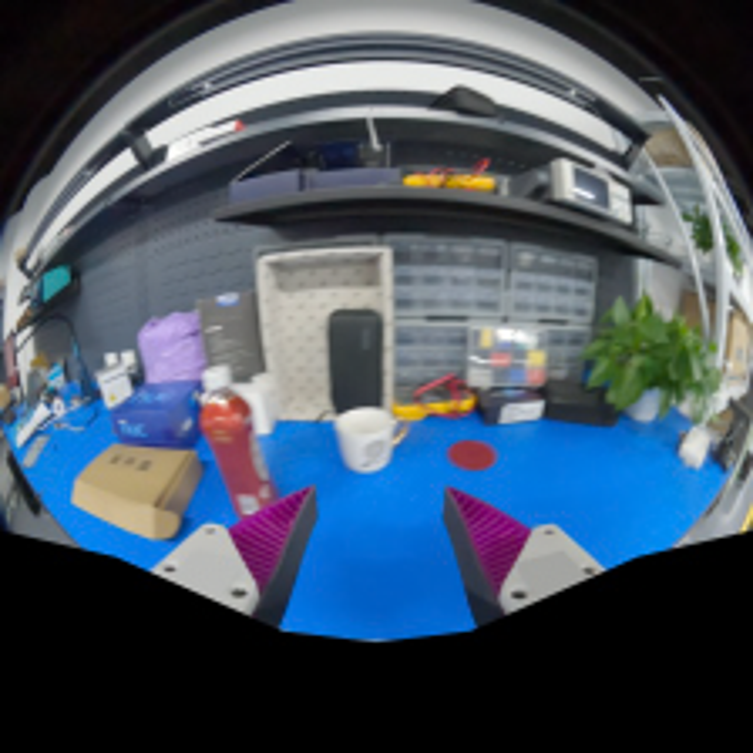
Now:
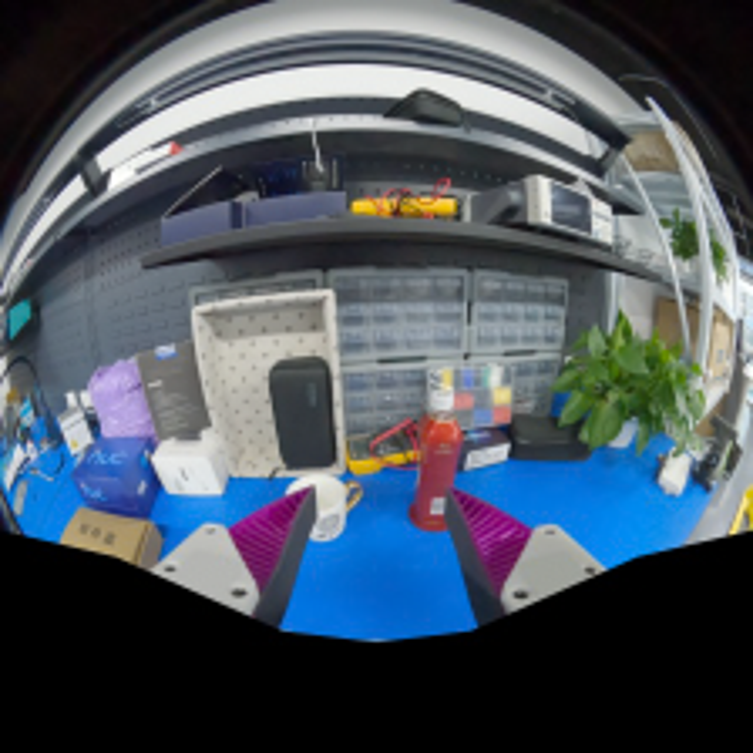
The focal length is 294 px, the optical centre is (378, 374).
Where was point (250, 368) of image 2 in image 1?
[307, 318]
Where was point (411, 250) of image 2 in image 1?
[455, 225]
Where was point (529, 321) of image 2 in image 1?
[561, 292]
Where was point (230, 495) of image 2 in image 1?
[276, 436]
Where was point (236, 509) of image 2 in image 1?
[282, 449]
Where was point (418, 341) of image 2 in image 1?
[461, 302]
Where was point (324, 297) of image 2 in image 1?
[380, 253]
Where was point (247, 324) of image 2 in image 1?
[307, 277]
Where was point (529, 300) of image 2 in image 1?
[561, 274]
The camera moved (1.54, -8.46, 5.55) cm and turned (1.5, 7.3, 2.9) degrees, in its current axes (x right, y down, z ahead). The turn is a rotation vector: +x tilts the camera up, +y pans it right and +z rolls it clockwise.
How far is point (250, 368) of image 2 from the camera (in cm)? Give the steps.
In image 1: (307, 318)
Lens distortion: too large to triangulate
Depth: about 54.1 cm
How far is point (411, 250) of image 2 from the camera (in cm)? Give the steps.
In image 1: (455, 225)
Lens distortion: too large to triangulate
Depth: about 66.6 cm
